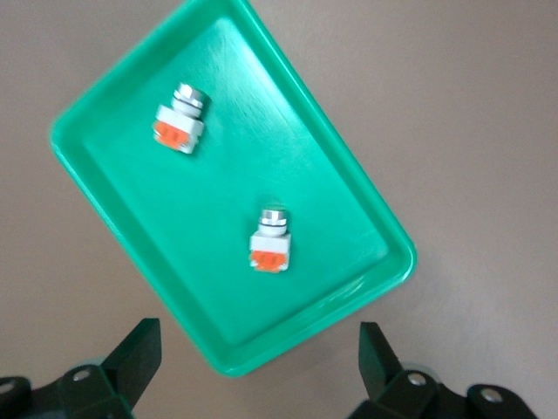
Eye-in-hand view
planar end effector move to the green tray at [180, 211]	10.1 cm to the left, 4.6 cm up.
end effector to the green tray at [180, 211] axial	21.2 cm.
